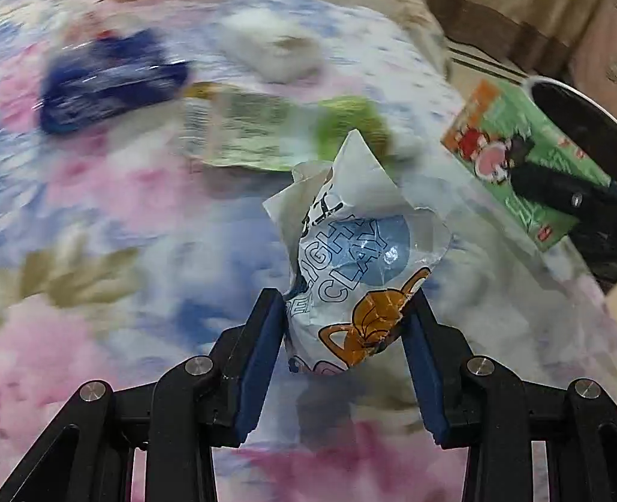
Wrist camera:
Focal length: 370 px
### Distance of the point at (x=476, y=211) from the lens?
The camera is 0.210 meters from the point at (x=476, y=211).

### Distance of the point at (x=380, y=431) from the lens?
The camera is 0.135 meters from the point at (x=380, y=431).

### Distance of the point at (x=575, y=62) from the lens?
The camera is 1.377 meters from the point at (x=575, y=62).

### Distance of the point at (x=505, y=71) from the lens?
The camera is 1.488 meters from the point at (x=505, y=71).

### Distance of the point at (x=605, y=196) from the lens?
The camera is 0.109 meters from the point at (x=605, y=196).

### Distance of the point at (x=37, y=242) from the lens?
The camera is 0.153 meters from the point at (x=37, y=242).

